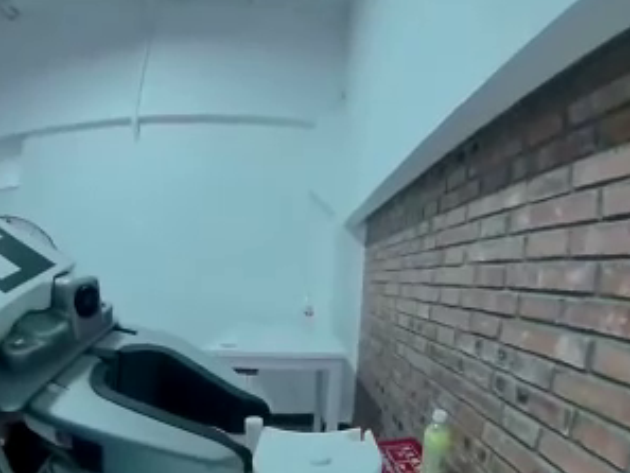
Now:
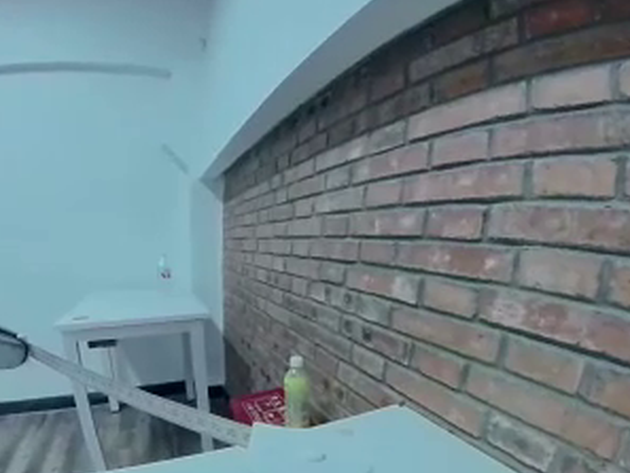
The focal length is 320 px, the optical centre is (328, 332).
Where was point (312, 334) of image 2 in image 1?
[457, 387]
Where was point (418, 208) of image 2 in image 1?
[589, 262]
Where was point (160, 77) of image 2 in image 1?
[304, 128]
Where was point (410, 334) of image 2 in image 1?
[574, 401]
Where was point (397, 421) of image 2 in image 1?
out of view
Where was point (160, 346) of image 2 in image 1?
[295, 381]
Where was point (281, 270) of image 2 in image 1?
[425, 317]
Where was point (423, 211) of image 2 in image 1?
[594, 265]
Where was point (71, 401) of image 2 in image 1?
hidden
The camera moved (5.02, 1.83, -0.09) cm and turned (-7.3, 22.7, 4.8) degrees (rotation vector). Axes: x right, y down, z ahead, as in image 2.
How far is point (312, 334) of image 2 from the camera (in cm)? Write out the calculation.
Match in image 1: (457, 387)
Lens distortion: too large to triangulate
Depth ≈ 90.5 cm
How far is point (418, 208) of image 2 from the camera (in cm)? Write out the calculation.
Match in image 1: (589, 262)
Lens distortion: too large to triangulate
Depth ≈ 52.6 cm
